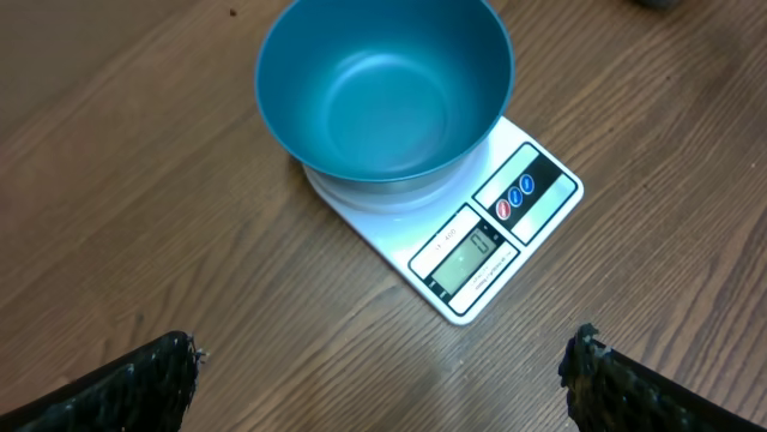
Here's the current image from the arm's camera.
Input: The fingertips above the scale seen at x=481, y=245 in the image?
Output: No
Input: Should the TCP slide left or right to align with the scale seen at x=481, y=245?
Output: Right
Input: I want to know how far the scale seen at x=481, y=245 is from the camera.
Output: 0.292 metres
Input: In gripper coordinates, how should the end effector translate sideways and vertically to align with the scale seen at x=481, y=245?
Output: 0.072 metres right, 0.075 metres down
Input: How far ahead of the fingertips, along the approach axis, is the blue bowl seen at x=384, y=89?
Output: 0.259 metres
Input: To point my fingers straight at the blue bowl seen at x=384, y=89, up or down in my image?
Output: Up
